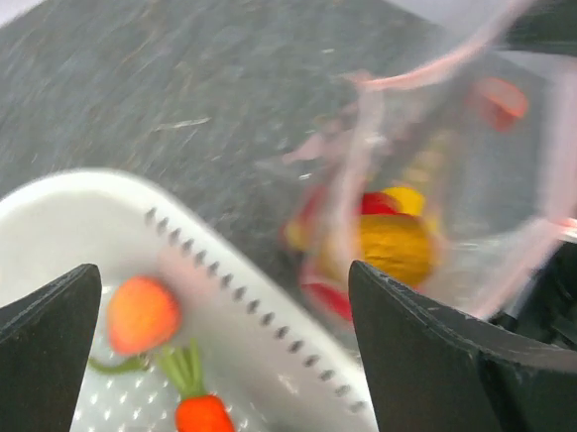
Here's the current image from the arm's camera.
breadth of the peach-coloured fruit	6.2 cm
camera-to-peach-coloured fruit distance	35.1 cm
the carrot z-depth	31.7 cm
